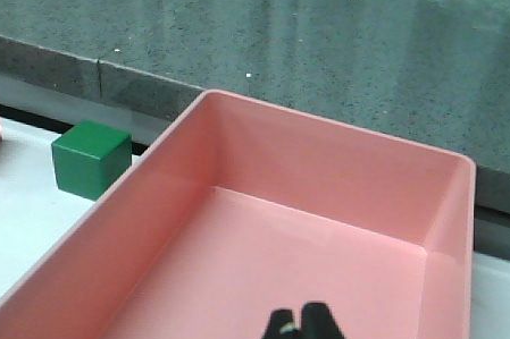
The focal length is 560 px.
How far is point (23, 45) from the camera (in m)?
0.522
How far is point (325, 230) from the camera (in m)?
0.516
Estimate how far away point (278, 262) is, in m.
0.474
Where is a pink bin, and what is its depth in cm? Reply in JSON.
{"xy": [261, 206], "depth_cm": 52.9}
